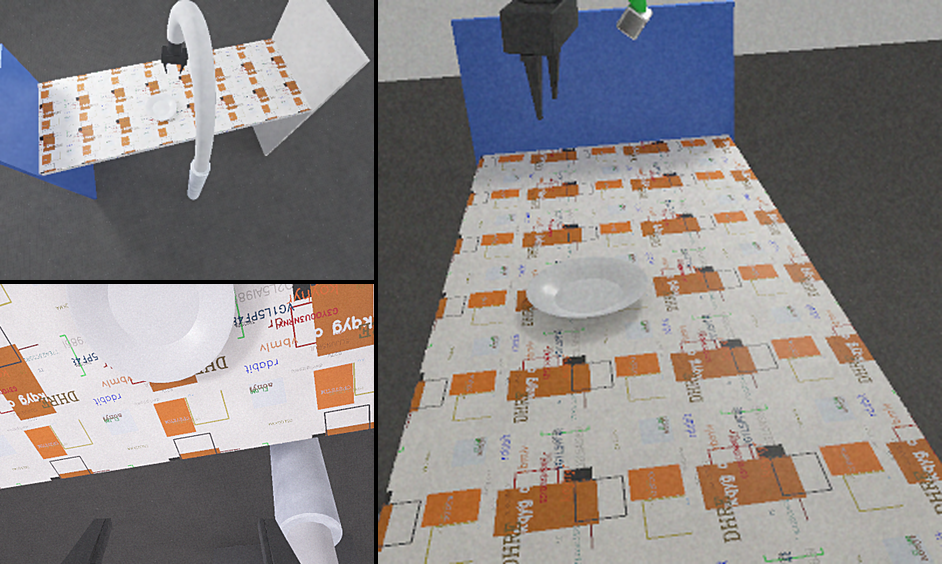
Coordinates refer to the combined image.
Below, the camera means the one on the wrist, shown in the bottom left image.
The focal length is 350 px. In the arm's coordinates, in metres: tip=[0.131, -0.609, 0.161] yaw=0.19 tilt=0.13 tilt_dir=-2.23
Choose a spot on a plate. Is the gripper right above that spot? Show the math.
Plate: pixel (152, 313)
Spot straight below the gripper: (225, 306)
Gap right in the picture ≈ -0.073 m
Gap up in the picture ≈ -0.013 m
Picture right, in the arm's axes = (cos(yaw), sin(yaw)) = (cos(0.19), sin(0.19)) = (0.982, 0.189)
Picture up, in the arm's axes = (-sin(yaw), cos(yaw)) = (-0.189, 0.982)
Move = gap right × picture right + gap up × picture up = -0.073 × (0.982, 0.189) + (-0.013) × (-0.189, 0.982) = (-0.069, -0.027) m
Target = tip + move = (0.131, -0.609) + (-0.069, -0.027) = (0.062, -0.636) m
Length of the move = √((-0.069)² + (-0.027)²) = 0.074 m
Lined up (within 0.02 m)? 0.074 ≥ 0.02, so no
